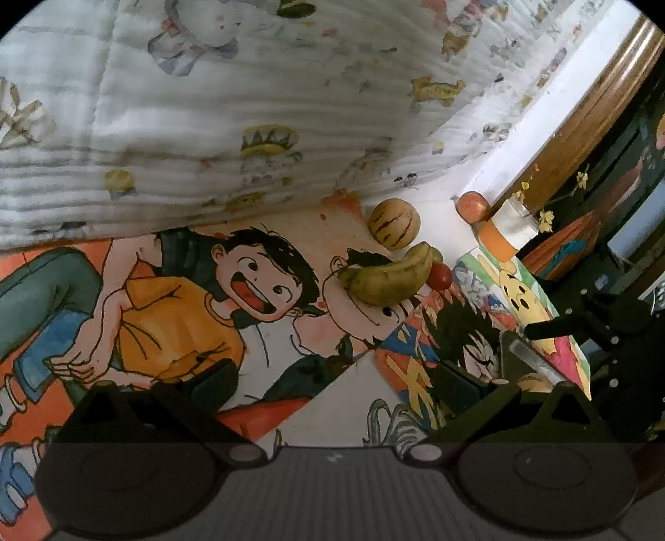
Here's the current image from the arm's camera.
[request] How far back from the lens is the point at (428, 47)?
[1] 237mm
[2] 145mm
[reply] [2]
[request] is the point at (360, 427) further away than 81mm from cam
[1] No
[2] Yes
[reply] [2]
[request] How much distance separates the camera from the point at (236, 327)?
[1] 54mm
[2] 97mm
[3] 172mm
[reply] [3]
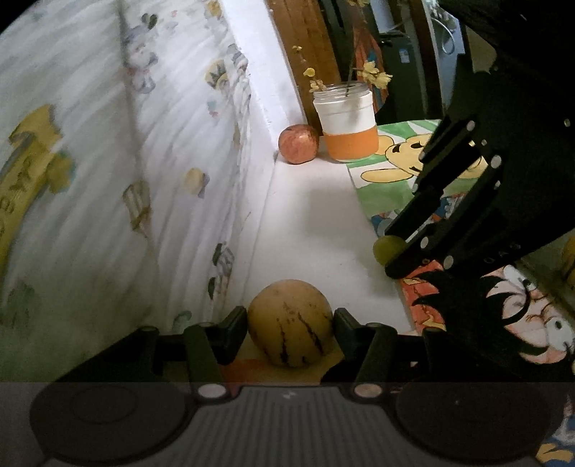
[request] How far back from the lens is the point at (256, 83)?
[1] 761mm
[2] 381mm
[reply] [2]
[request] is the point at (238, 391) further away than 110mm from cam
[1] Yes
[2] No
[reply] [2]
[request] How much distance separates the camera from the point at (203, 375)?
[1] 24mm
[2] 65mm
[3] 40mm
[reply] [2]
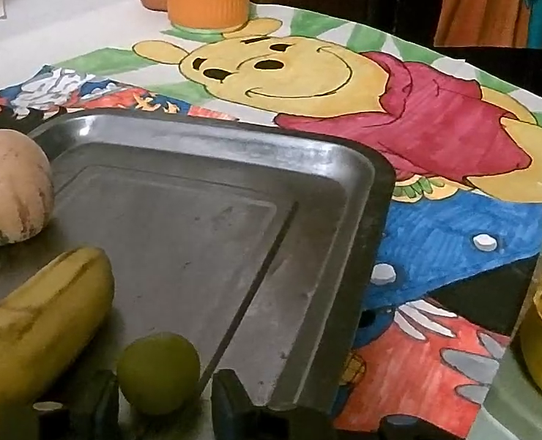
[request] How far back from the lens is the point at (184, 303)?
[1] 115mm
[2] 204mm
[reply] [2]
[request] is the point at (321, 46) further away than 700mm from cam
[1] Yes
[2] No
[reply] [2]
[request] How much distance separates the camera from the point at (214, 178)?
[1] 156mm
[2] 489mm
[3] 276mm
[reply] [3]
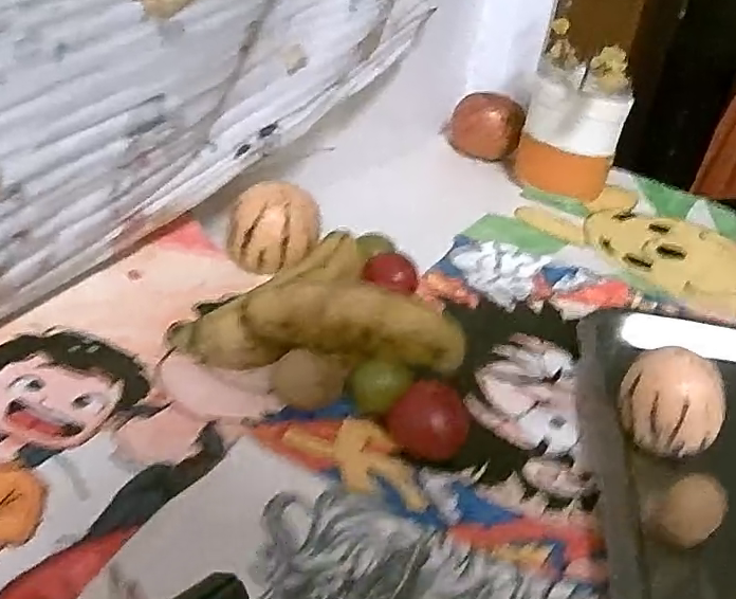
[request] How far back from the lens is the point at (224, 297)?
[1] 718mm
[2] 1256mm
[3] 410mm
[4] 2199mm
[reply] [3]
[request] is the point at (268, 350) further away than 560mm from cam
[1] Yes
[2] No
[reply] [2]
[request] How much distance separates the camera from the point at (664, 521)?
[1] 452mm
[2] 717mm
[3] 1138mm
[4] 285mm
[reply] [4]
